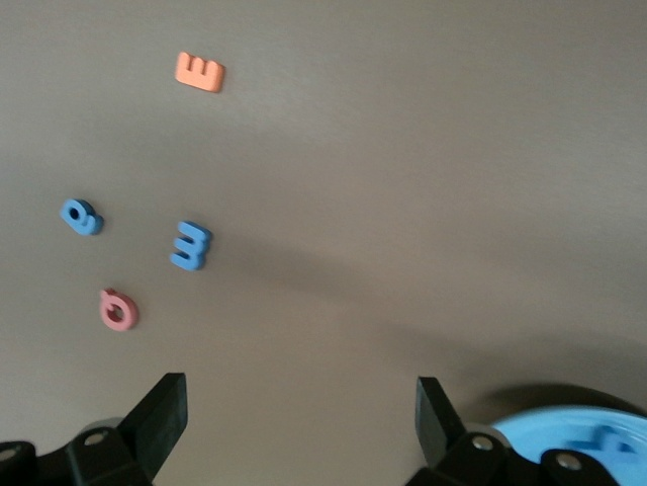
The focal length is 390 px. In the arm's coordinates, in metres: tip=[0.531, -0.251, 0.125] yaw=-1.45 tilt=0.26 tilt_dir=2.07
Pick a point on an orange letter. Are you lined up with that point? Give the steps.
Orange letter: at (196, 73)
Going straight down, the gripper lands at: (355, 299)
Offset right in the image ≈ -0.112 m
Offset up in the image ≈ 0.164 m
Image right, in the arm's axes = (cos(yaw), sin(yaw)) = (cos(-1.45), sin(-1.45)) = (0.121, -0.993)
Image up, in the arm's axes = (-sin(yaw), cos(yaw)) = (0.993, 0.121)
Move = offset right × image right + offset up × image up = -0.112 × (0.121, -0.993) + 0.164 × (0.993, 0.121) = (0.149, 0.131) m
New position = tip + move = (0.531, -0.251) + (0.149, 0.131) = (0.680, -0.120) m
Distance to move = √(0.149² + 0.131²) = 0.198 m
Lined up (within 0.02 m)? 0.198 ≥ 0.02, so no
